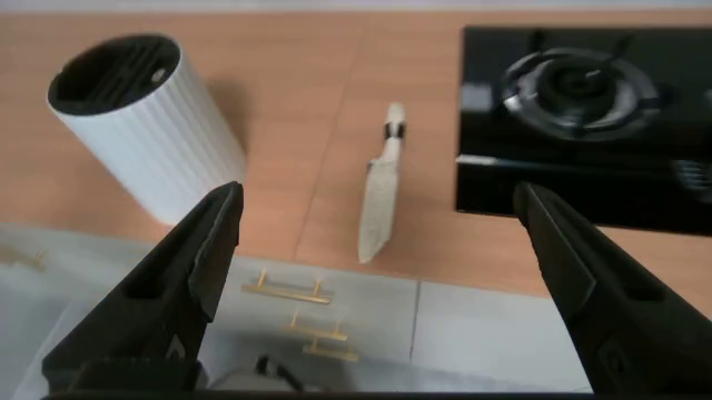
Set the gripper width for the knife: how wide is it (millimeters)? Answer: It measures about 38 mm.
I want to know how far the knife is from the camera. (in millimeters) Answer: Maybe 446 mm.
